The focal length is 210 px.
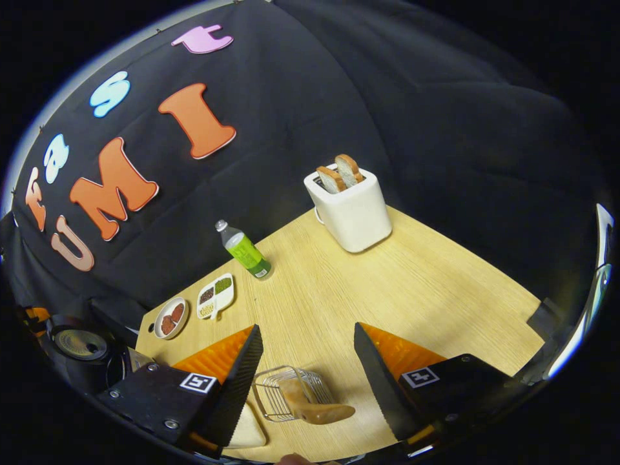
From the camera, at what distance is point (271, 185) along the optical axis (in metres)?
0.709

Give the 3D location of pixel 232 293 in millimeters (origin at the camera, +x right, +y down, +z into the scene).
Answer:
(-222, 199, 546)

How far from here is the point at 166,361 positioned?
1.375 ft

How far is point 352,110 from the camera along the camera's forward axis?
0.651m

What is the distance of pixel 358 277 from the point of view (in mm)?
421

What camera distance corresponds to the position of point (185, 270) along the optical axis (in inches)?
29.14

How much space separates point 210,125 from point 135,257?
64.7 cm

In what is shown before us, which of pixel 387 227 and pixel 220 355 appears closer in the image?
pixel 220 355

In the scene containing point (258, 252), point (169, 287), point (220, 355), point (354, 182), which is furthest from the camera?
point (169, 287)

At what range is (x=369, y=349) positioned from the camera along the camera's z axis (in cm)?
10.6

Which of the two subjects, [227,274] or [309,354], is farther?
[227,274]

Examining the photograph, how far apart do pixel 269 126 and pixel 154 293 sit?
36.77 inches

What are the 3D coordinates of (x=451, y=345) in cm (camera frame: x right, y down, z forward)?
(21.5, 19.0, 21.2)

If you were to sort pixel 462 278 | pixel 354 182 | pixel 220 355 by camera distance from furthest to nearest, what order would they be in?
pixel 354 182, pixel 462 278, pixel 220 355

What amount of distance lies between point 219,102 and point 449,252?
80.5 cm

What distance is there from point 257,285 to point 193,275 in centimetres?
40.6

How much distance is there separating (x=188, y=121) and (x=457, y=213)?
1.029m

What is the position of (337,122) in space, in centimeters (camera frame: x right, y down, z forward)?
(10.5, -46.1, 66.3)

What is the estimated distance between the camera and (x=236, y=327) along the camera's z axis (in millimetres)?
447

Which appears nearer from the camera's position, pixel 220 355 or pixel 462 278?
pixel 220 355

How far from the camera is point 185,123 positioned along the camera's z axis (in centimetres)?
50.2

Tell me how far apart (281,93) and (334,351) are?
827mm

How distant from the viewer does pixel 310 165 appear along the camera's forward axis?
0.720 metres
